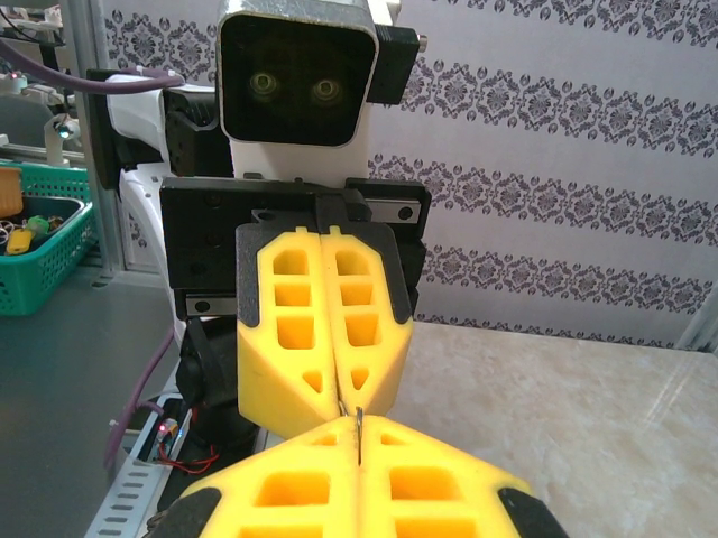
| camera depth of point column 493, row 382 | 60 cm. |
| camera-to-point column 422, row 75 distance | 59 cm. |
| point column 375, row 463 observed depth | 7 cm. |
| point column 314, row 360 z distance from camera | 11 cm. |
| camera range to point column 255, row 176 | 16 cm. |
| point column 14, row 317 depth | 57 cm. |
| point column 422, row 75 / point column 314, row 360 distance | 56 cm. |
